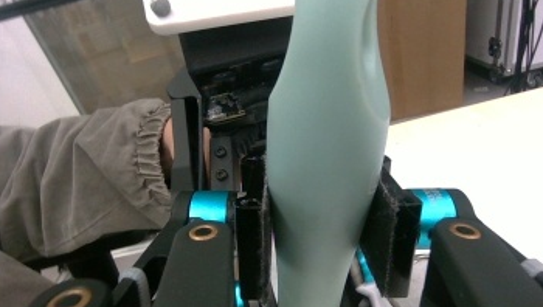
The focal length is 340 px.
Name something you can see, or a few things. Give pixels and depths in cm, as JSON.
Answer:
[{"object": "handle", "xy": [329, 134], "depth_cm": 6.9}]

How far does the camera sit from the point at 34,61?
2.260 meters

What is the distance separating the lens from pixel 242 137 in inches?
6.19

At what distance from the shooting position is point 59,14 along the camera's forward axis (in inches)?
87.26

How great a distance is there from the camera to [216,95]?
15.0 cm

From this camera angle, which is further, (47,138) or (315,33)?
(47,138)

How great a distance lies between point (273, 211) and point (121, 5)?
2548mm

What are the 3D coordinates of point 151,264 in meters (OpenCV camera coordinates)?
(-0.025, 0.023, 0.069)

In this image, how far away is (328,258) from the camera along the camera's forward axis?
0.091 meters

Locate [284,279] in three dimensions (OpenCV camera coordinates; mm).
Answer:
(4, 41, 107)

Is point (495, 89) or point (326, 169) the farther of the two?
point (495, 89)

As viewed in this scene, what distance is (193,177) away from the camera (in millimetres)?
143

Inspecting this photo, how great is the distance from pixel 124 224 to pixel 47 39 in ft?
8.176

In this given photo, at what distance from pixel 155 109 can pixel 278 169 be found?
230 millimetres

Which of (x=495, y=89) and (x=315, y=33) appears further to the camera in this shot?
(x=495, y=89)

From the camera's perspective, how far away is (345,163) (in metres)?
0.072

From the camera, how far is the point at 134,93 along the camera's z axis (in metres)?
2.509

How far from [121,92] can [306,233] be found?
105.83 inches
